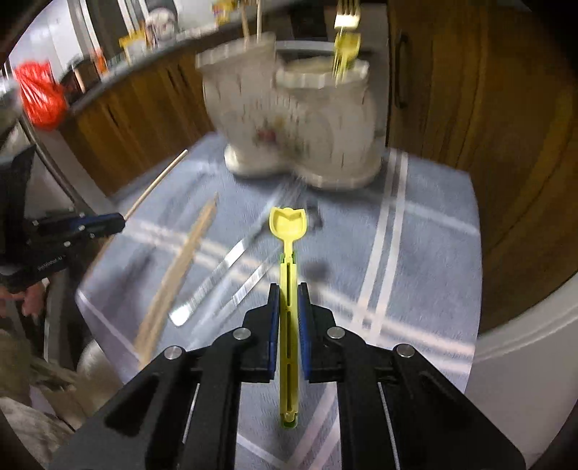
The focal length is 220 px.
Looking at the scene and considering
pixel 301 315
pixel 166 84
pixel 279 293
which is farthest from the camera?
pixel 166 84

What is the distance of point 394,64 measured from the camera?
0.253 m

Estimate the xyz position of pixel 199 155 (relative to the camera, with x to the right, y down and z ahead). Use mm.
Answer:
(-139, -132, 323)

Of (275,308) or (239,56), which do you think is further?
(239,56)

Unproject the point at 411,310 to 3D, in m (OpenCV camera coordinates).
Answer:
(0.092, 0.054, 0.139)

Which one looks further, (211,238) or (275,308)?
(211,238)

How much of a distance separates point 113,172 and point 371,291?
5.096ft

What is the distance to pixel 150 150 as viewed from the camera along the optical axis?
3.656 ft

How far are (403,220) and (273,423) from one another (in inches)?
7.79

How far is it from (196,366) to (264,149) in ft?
0.669

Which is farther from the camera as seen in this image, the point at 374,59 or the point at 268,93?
the point at 374,59

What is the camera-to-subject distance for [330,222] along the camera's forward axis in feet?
0.660

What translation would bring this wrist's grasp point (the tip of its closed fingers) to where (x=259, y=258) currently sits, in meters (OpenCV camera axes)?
(-0.025, -0.018, 0.063)

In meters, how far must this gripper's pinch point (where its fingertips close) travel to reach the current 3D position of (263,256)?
0.070

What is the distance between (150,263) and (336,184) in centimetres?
21.3

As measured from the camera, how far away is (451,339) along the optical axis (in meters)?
0.116

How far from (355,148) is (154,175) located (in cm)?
146.0

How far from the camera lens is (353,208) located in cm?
20.6

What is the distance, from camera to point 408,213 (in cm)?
18.9

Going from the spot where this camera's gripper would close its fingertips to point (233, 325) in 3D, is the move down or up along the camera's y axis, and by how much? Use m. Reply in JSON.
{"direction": "down", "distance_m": 0.033}

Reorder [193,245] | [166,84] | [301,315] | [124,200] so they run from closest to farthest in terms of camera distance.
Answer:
1. [301,315]
2. [193,245]
3. [166,84]
4. [124,200]

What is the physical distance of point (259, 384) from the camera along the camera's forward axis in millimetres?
130

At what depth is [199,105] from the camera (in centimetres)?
106.0

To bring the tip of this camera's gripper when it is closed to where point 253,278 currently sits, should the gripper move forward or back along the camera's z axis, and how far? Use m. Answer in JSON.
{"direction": "forward", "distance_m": 0.053}

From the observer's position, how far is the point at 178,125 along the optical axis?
1.090 metres

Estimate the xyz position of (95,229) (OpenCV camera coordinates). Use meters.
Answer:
(-0.178, -0.007, 0.151)

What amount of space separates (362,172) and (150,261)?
0.241 metres
